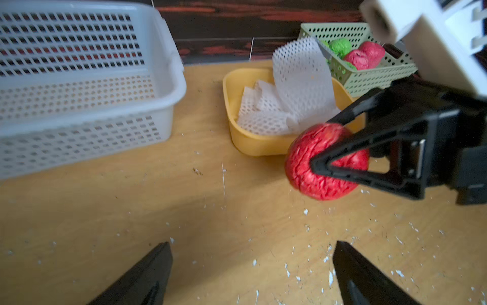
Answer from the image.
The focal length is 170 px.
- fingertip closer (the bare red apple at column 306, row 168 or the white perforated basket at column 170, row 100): The bare red apple
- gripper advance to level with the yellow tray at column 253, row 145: 180mm
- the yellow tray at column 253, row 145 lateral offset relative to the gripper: Right by 6mm
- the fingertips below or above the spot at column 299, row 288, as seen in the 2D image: Above
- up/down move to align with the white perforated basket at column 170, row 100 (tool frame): Up by 51mm
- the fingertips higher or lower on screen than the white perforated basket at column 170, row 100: Lower
